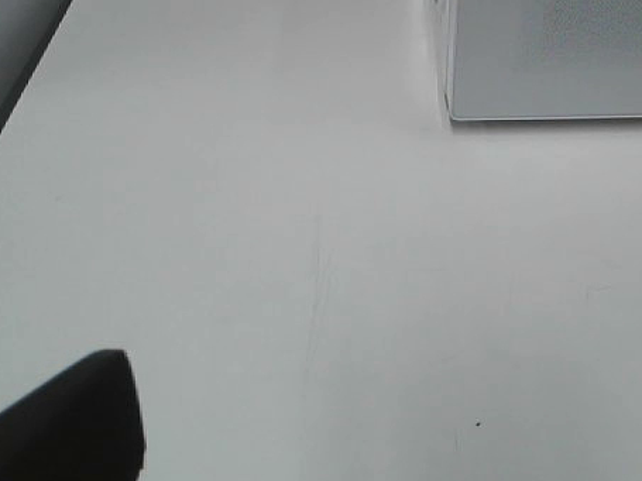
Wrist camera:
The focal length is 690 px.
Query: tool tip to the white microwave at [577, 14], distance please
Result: About 0.394 m straight-line.
